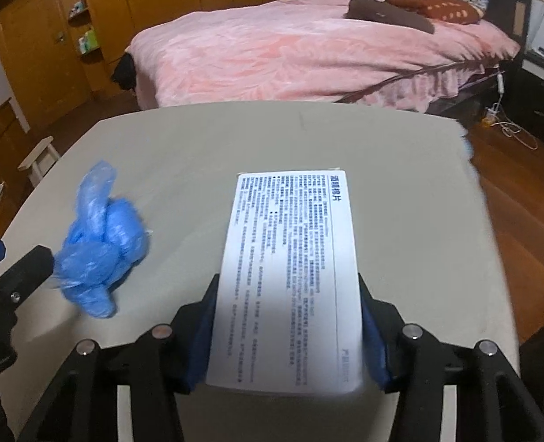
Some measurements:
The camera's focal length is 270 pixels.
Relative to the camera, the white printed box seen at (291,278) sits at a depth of 10 centimeters.
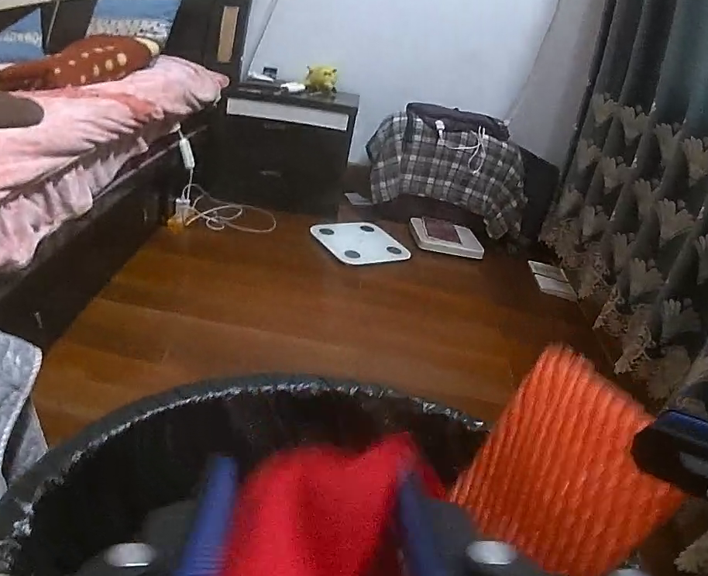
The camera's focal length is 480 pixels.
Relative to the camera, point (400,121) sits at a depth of 176 centimeters.
